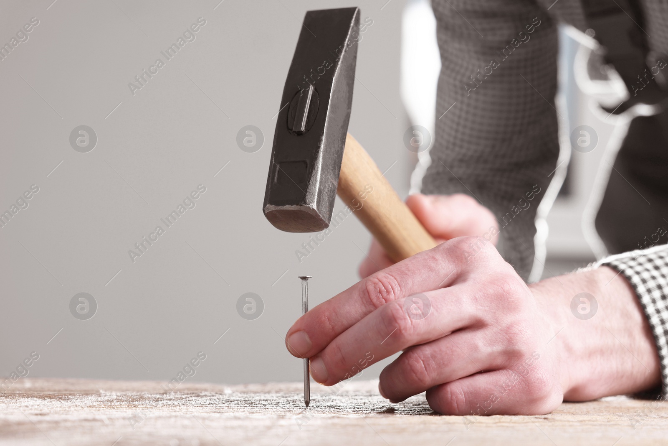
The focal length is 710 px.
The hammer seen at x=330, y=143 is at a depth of 12.4 inches.
